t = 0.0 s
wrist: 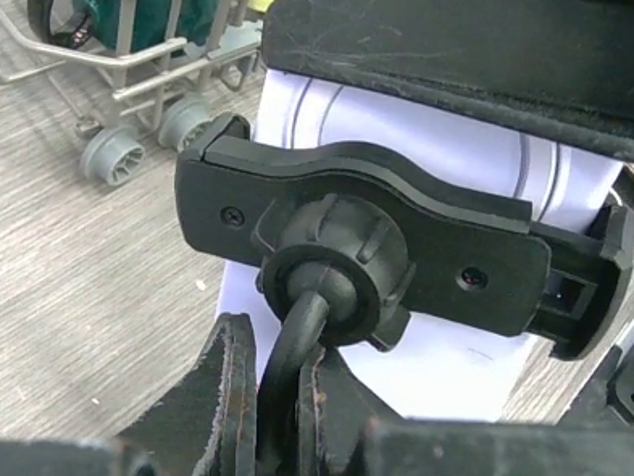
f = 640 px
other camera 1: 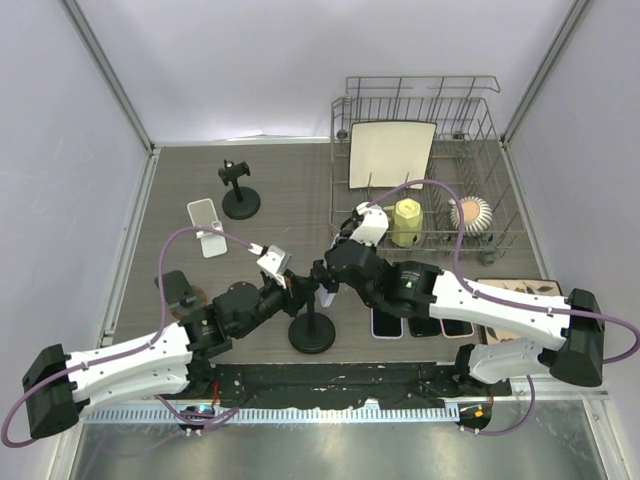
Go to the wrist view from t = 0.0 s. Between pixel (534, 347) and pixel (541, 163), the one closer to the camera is pixel (541, 163).
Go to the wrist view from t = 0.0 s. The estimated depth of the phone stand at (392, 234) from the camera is 119 mm.
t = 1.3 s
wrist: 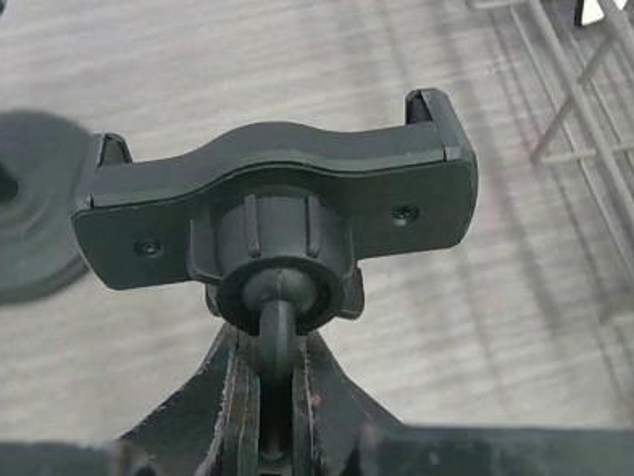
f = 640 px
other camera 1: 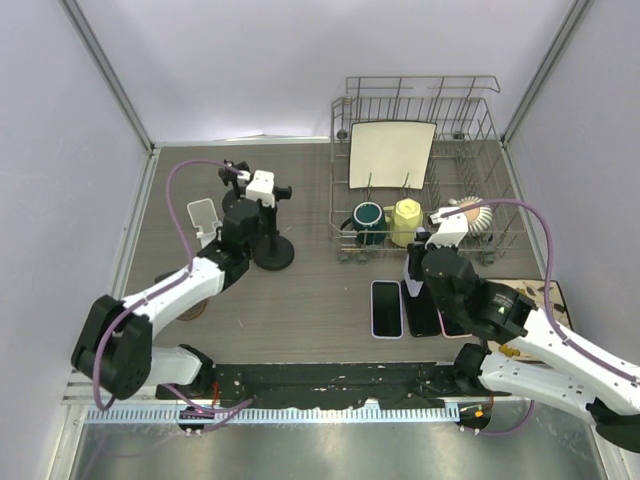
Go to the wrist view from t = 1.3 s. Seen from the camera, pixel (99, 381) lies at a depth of 300 mm.
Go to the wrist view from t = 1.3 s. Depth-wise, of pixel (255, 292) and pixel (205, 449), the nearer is pixel (205, 449).
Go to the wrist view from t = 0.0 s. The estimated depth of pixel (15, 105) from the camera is 339 mm.
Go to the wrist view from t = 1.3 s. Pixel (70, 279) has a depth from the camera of 314 mm.
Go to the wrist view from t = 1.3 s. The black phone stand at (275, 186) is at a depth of 108 mm.
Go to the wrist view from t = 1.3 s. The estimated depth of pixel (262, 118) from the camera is 366 mm.
